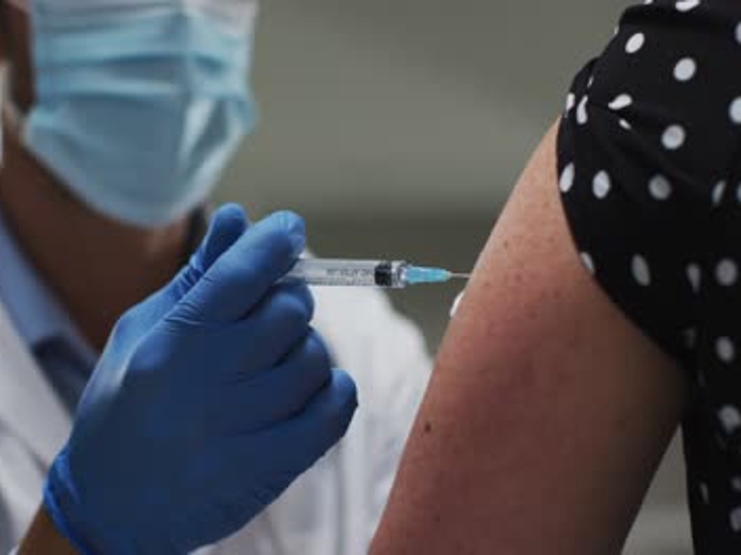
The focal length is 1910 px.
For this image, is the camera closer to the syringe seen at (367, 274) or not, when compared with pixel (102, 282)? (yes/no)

yes

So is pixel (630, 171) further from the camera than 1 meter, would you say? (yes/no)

no

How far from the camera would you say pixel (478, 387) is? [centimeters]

Maybe 66.7 centimeters.

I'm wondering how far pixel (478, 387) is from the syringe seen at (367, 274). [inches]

The distance is about 5.7 inches.

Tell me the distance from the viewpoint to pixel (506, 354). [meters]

0.662 meters or so.

